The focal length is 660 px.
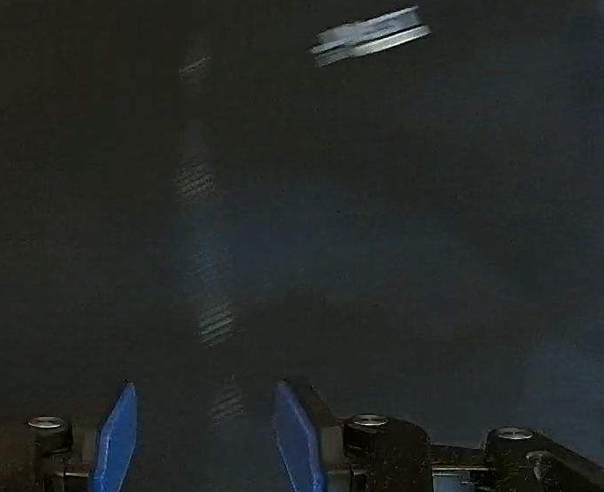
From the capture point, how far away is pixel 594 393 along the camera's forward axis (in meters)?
0.266

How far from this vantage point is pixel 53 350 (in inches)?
11.65

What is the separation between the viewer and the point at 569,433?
0.261m

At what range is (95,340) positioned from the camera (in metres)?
0.297

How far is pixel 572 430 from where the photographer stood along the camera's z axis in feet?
0.858

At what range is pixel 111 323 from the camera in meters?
0.299

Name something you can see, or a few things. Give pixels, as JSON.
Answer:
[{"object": "dark jacket", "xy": [289, 171]}]

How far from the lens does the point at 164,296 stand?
0.988 ft

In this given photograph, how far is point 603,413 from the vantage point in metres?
0.262

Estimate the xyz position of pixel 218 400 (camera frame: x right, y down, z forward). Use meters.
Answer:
(-0.036, 0.069, 0.287)
